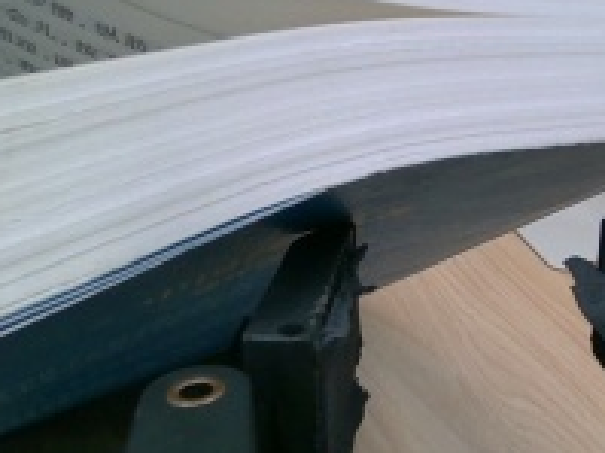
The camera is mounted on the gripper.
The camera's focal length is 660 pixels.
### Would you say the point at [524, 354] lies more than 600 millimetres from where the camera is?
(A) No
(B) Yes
(A) No

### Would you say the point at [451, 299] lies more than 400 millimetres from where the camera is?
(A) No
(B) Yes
(A) No

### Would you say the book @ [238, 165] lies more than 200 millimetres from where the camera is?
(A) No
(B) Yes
(A) No

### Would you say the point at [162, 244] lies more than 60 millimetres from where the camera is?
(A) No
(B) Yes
(B) Yes

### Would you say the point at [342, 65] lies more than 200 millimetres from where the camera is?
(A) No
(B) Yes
(A) No

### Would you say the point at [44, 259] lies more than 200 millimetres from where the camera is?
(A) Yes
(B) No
(B) No

